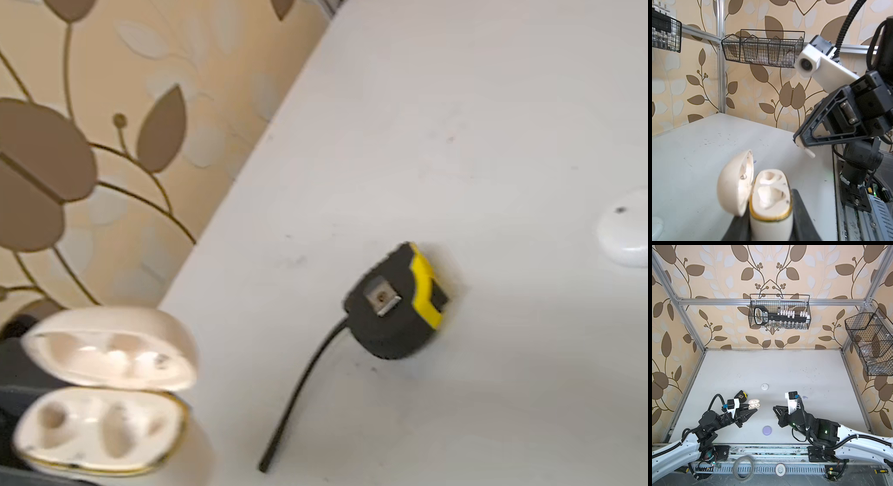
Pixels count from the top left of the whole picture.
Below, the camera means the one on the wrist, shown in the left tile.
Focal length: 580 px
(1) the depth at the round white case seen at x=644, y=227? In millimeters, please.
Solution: 337 millimeters or so.
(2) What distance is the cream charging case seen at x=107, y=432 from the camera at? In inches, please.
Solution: 5.9 inches or so.
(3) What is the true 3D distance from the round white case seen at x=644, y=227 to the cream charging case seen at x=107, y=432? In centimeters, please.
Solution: ~31.0 centimeters
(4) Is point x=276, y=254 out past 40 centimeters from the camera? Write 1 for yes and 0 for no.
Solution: 1
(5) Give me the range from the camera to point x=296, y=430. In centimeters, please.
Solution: About 43.4 centimeters from the camera.
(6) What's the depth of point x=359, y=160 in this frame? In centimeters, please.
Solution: Looks like 59.9 centimeters.
